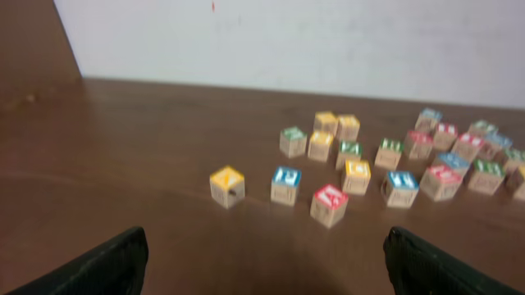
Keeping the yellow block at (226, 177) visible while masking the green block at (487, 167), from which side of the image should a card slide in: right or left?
right
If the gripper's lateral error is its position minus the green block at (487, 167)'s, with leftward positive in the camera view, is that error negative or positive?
positive
